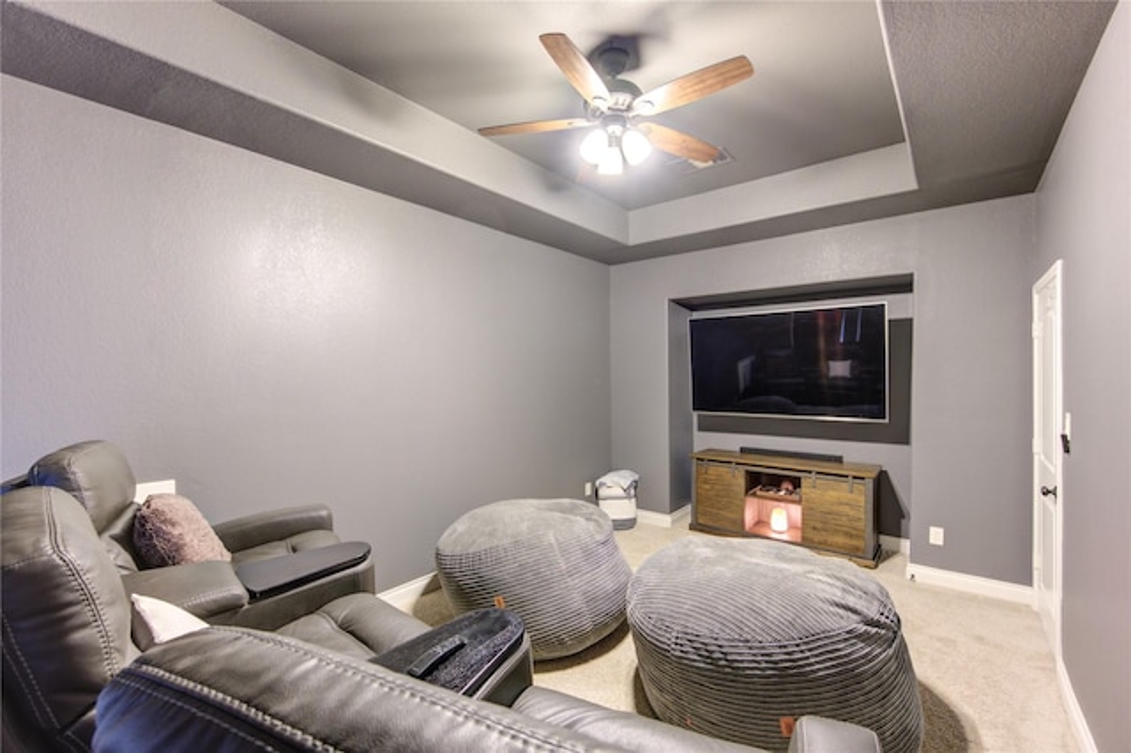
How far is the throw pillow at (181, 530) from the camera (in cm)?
177.0
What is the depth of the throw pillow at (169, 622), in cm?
111.8
